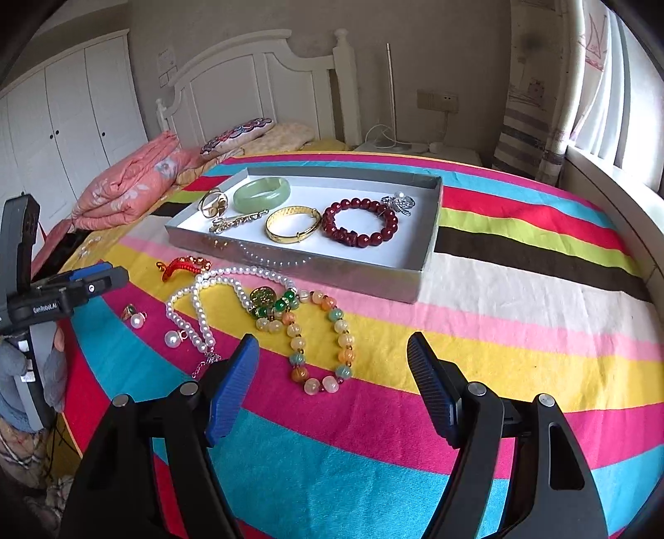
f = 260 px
Depth of pixel (369, 428) from the viewer, in cm? Digits only. 11.8
Between pixel (297, 374) and pixel (249, 244), which is further from where the shot was taken? pixel (249, 244)
how far is pixel (516, 406) from pixel (249, 244) in real life
[cm] Digits only. 20.5
Could you tell me how far apart pixel (297, 374) and pixel (369, 428) really are, in cm? Digits only. 5.2
